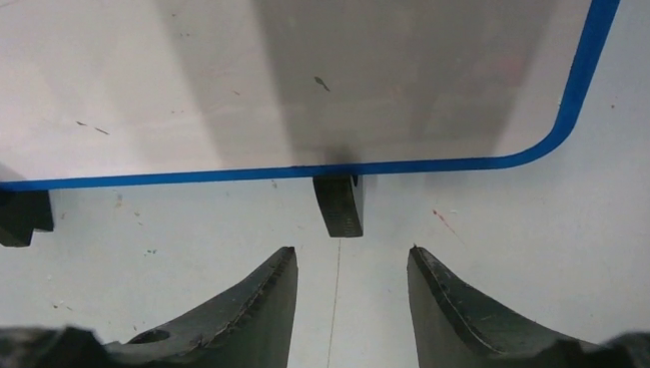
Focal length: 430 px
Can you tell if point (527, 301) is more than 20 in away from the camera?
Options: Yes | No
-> No
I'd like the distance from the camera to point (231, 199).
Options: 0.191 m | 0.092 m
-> 0.191 m
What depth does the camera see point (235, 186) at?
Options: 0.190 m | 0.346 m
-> 0.190 m
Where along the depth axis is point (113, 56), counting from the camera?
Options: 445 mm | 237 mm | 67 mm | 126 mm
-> 126 mm
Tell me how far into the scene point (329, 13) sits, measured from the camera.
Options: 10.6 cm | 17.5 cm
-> 10.6 cm
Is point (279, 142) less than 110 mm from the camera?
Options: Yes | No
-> No
